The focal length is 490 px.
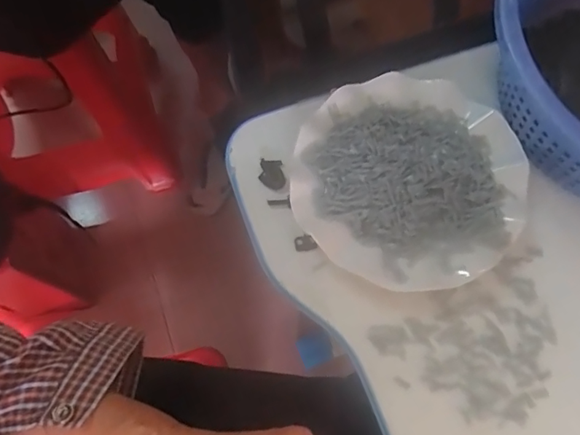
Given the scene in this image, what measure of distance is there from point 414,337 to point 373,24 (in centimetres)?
42.4

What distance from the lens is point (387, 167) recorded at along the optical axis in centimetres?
38.5

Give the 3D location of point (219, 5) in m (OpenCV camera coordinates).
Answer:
(-0.117, -0.351, 0.813)

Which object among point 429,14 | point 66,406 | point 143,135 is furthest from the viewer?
point 143,135

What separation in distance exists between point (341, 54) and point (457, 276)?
39.7cm

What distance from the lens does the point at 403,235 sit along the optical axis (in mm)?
386

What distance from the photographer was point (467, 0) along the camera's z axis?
24.41 inches

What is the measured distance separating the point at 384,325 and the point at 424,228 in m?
0.082

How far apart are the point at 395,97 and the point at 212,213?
0.707 m

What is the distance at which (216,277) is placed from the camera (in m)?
1.038

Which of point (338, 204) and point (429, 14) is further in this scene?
point (429, 14)

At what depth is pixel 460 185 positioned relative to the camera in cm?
38.3

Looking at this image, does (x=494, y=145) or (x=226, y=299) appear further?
(x=226, y=299)

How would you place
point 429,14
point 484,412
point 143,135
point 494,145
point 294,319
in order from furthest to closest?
point 143,135 > point 294,319 > point 429,14 > point 494,145 > point 484,412

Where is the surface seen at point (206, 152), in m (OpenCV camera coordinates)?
(-0.186, -0.146, 1.098)

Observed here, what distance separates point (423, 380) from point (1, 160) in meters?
0.845

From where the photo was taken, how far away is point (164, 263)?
1053 millimetres

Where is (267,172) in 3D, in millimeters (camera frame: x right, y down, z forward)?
(-19, -38, 419)

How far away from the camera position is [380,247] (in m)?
0.383

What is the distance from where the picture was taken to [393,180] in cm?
38.3

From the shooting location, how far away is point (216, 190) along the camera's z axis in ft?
3.566

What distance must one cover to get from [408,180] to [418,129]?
5.5cm

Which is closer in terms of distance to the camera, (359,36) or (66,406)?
(66,406)
